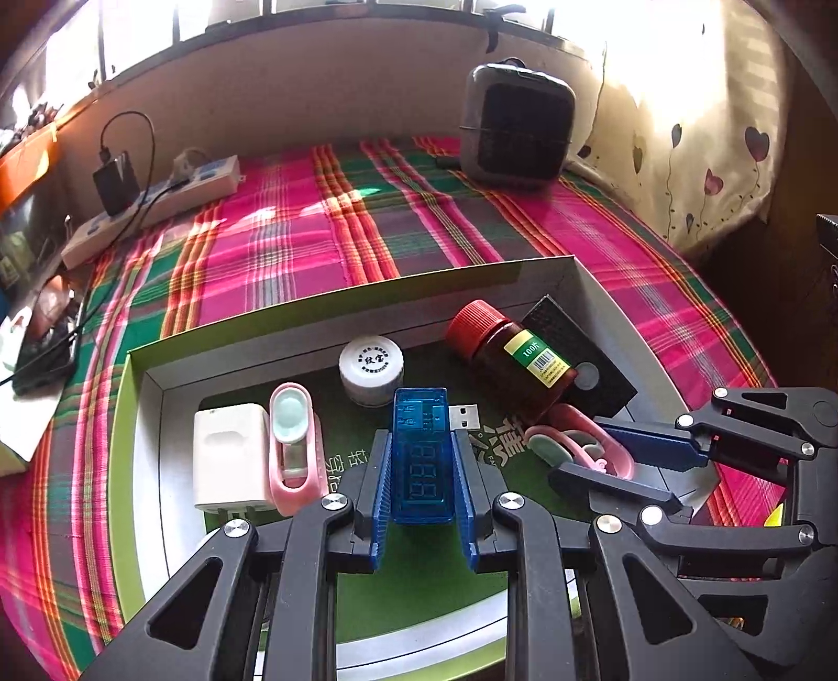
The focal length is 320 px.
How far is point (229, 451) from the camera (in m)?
0.10
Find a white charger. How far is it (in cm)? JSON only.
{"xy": [231, 436], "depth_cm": 10.5}
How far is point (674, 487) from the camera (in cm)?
12.0
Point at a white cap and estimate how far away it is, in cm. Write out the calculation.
Pixel: (371, 362)
Edge pixels: (371, 336), (371, 406)
Apparent size = 406 - 336 = 70 px
Actual size ≈ 3.0 cm
Distance = focal length · actual size / apparent size = 320 · 3.0 / 70 = 13.7 cm
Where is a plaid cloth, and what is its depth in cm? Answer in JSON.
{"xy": [321, 218], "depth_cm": 23.4}
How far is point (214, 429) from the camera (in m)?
0.11
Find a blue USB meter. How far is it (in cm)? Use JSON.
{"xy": [423, 459], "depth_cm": 11.2}
